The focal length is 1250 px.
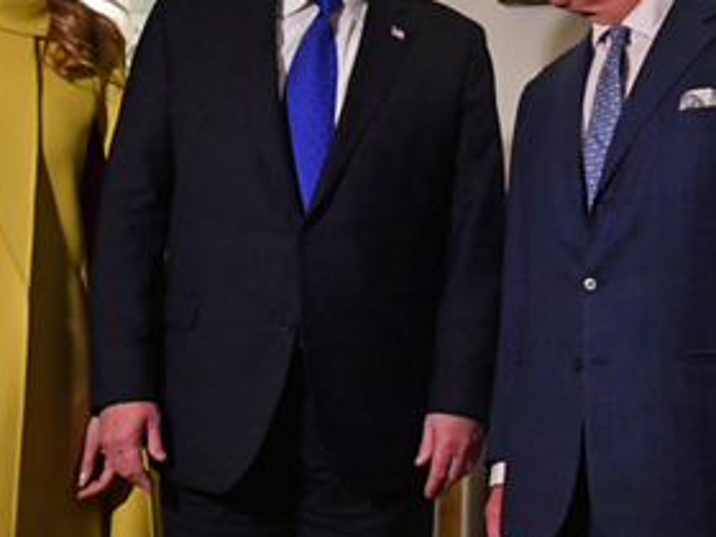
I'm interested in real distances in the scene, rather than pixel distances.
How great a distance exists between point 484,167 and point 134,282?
21.1 inches

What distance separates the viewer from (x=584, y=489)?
159cm

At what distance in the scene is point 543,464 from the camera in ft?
5.28

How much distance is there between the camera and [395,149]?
1832mm

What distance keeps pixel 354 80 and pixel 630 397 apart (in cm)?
65

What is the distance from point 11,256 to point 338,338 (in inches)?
22.2

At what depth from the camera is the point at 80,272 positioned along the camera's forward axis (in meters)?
2.09

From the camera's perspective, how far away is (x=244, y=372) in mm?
1759

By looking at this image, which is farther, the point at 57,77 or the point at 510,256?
the point at 57,77

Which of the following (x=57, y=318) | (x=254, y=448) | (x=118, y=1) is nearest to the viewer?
(x=254, y=448)

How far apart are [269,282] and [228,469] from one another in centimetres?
26

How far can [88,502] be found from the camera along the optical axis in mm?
2049

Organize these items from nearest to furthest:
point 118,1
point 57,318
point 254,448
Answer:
point 254,448 < point 57,318 < point 118,1

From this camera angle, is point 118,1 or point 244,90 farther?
point 118,1

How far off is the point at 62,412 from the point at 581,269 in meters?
0.87

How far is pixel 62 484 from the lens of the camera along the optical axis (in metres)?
2.02

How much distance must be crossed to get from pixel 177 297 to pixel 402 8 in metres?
0.56

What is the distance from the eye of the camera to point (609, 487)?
1537mm

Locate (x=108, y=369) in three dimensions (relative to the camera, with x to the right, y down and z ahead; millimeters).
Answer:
(-340, 139, 1803)

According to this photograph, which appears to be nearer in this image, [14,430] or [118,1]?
[14,430]

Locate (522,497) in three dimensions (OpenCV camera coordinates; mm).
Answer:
(214, 298, 1626)

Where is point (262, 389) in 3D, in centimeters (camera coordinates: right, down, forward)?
(-13, 16, 174)

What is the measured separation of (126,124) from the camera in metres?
1.92
